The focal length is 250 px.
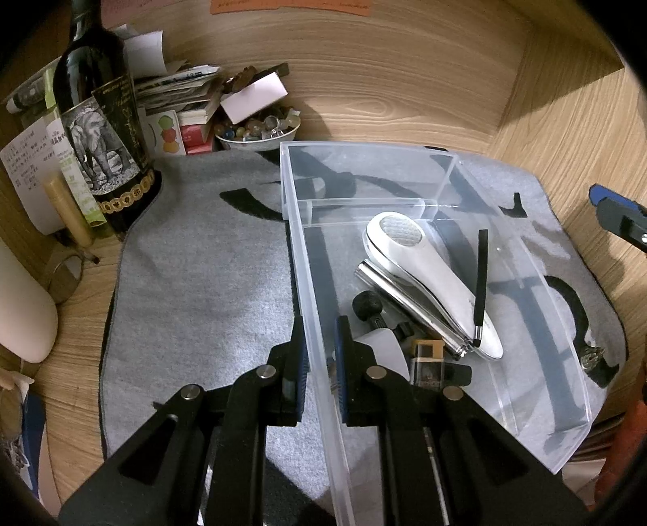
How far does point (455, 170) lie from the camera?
20.7 cm

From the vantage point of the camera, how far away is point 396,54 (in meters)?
0.246

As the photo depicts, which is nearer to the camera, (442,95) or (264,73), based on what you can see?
(264,73)

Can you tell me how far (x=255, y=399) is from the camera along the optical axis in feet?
0.210

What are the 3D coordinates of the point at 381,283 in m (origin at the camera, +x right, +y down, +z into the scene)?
(0.046, 0.016, 0.190)

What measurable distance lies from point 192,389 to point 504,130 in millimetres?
579

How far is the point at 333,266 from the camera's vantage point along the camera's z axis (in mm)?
202

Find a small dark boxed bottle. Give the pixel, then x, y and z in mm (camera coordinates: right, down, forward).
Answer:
(427, 360), at (69, 65, 144)

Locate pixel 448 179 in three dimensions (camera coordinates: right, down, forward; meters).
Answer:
(0.125, -0.082, 0.215)

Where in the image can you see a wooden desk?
(566,134)

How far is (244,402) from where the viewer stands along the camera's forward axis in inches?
2.45

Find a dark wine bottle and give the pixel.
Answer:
(101, 134)

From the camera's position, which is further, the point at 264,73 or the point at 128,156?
the point at 264,73

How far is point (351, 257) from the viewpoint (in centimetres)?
20.7

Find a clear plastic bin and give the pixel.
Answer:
[364,154]

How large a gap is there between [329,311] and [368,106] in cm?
30.6

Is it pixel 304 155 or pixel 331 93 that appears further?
pixel 331 93

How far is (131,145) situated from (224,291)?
0.148 metres

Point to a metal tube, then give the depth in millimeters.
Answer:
(404,300), 178 millimeters

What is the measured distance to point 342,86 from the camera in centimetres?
28.2

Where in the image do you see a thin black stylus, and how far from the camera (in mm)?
(480, 283), 160 mm

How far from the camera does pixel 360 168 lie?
0.204m

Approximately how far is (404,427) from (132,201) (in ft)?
0.793
